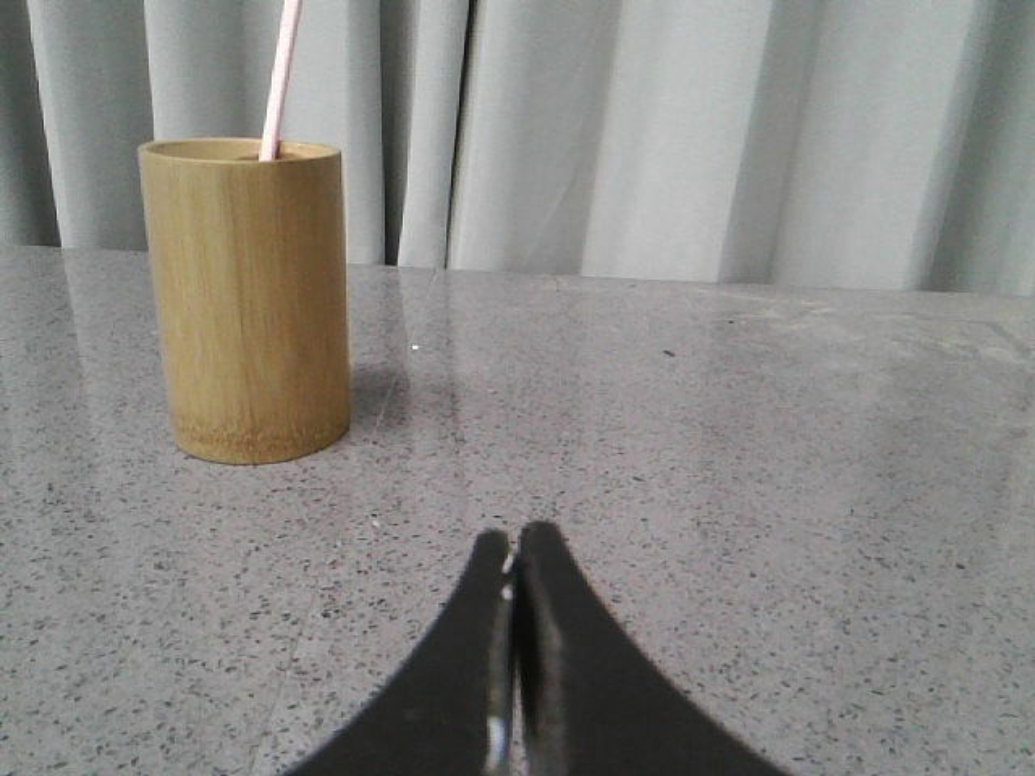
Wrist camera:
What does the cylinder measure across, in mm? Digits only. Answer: 75
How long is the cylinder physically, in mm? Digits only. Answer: 148
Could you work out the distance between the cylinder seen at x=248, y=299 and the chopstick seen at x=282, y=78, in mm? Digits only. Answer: 104
